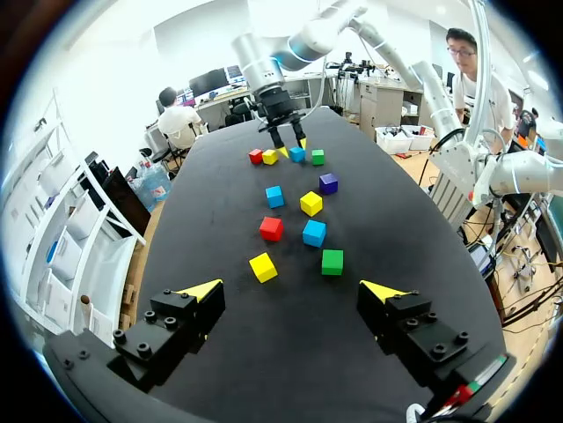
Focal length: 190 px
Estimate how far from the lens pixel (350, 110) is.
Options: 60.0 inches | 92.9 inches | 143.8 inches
92.9 inches
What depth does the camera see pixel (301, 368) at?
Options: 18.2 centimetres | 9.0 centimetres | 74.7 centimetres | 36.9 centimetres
18.2 centimetres
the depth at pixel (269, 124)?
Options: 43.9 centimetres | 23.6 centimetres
43.9 centimetres
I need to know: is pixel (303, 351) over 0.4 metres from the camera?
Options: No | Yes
No
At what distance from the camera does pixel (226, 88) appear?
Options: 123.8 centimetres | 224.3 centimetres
224.3 centimetres
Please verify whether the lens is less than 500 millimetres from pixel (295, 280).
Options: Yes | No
Yes
